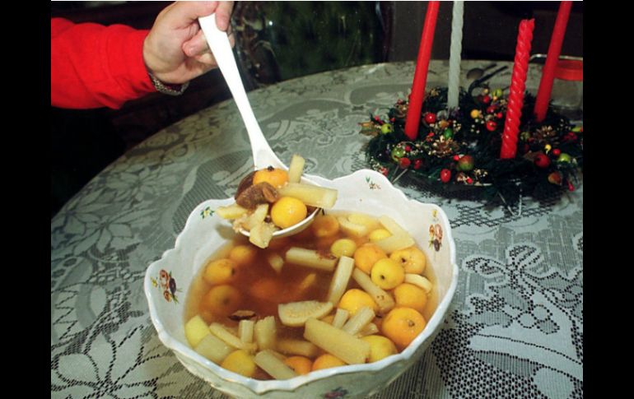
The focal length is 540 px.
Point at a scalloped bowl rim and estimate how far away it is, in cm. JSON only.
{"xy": [319, 373], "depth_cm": 42.0}
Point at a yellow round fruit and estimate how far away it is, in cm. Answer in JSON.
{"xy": [403, 326], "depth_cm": 49.7}
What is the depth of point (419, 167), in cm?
72.3
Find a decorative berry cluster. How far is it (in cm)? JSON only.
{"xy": [477, 146], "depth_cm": 74.7}
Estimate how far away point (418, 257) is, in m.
0.566
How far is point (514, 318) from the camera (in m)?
0.559
